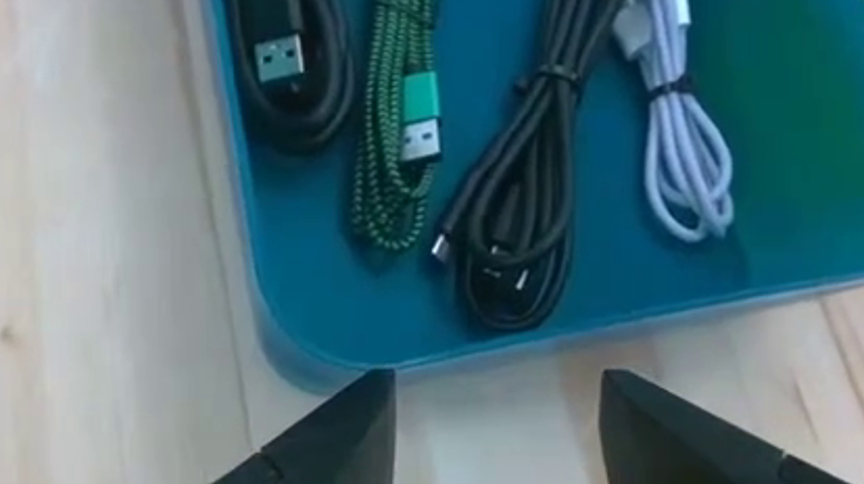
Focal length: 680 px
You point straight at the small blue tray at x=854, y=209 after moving 117mm to the right and 2mm up.
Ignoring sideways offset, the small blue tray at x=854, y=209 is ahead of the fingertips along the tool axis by 106mm.
